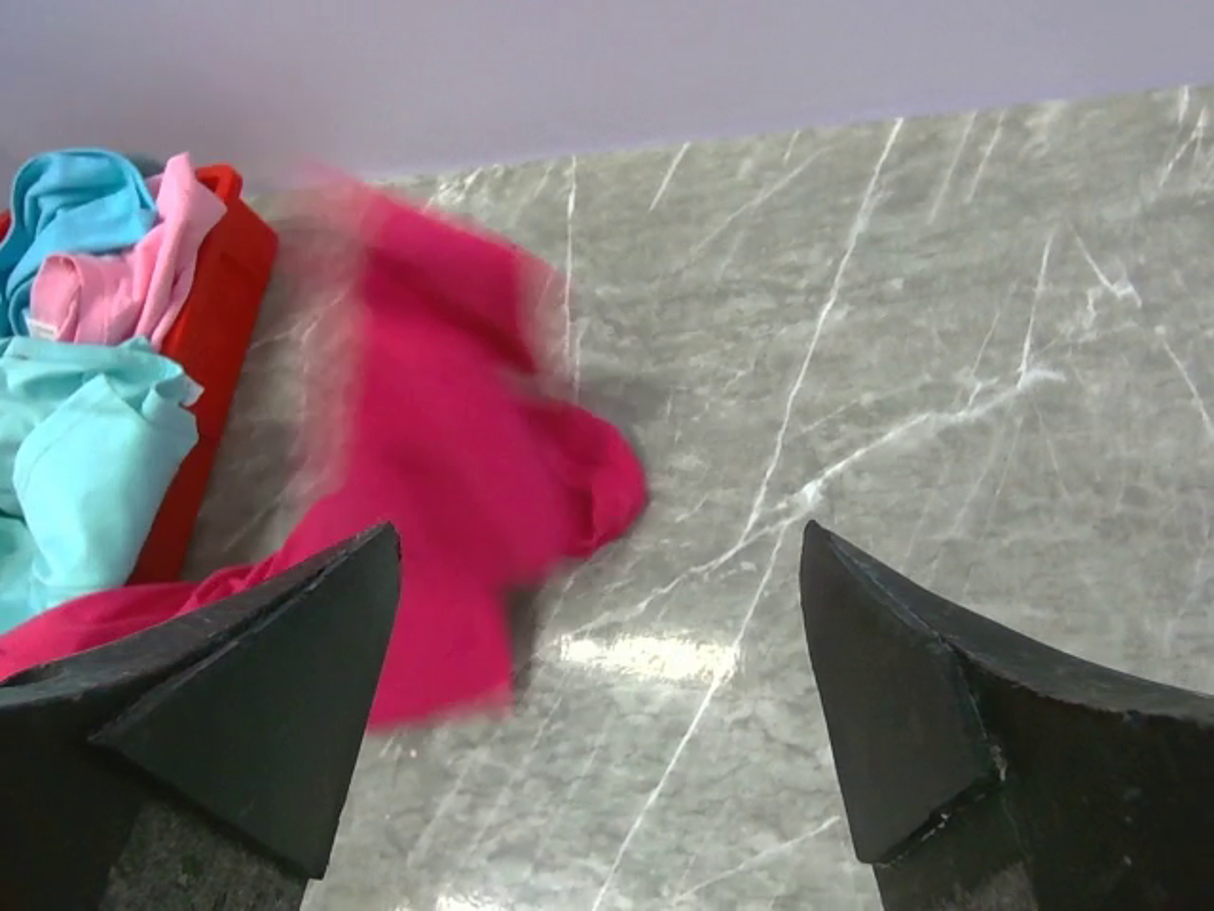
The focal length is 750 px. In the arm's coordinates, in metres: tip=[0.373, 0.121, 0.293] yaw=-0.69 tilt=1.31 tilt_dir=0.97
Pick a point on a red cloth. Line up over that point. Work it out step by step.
Red cloth: at (499, 479)
Where the gripper would land: (793, 691)
Offset right in the picture ≈ -0.149 m
Offset up in the picture ≈ 0.117 m
Picture right, in the arm's axes = (cos(yaw), sin(yaw)) = (cos(-0.69), sin(-0.69)) = (0.771, -0.637)
Picture up, in the arm's axes = (-sin(yaw), cos(yaw)) = (0.637, 0.771)
Move = offset right × picture right + offset up × picture up = -0.149 × (0.771, -0.637) + 0.117 × (0.637, 0.771) = (-0.040, 0.185) m
New position = tip + move = (0.373, 0.121) + (-0.040, 0.185) = (0.333, 0.306) m
Length of the move = √((-0.040)² + 0.185²) = 0.189 m
Lined up to begin with (within 0.02 m)? 0.189 ≥ 0.02, so no
